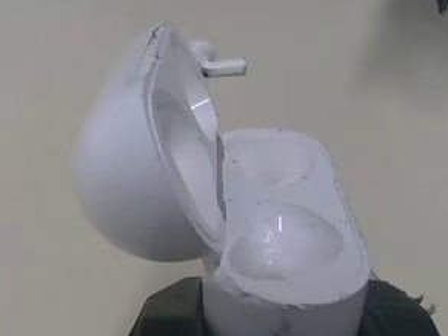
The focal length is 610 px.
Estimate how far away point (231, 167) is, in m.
0.088
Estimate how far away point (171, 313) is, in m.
0.077
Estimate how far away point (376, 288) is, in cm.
8.2
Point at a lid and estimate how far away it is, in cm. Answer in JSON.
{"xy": [147, 145], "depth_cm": 6.9}
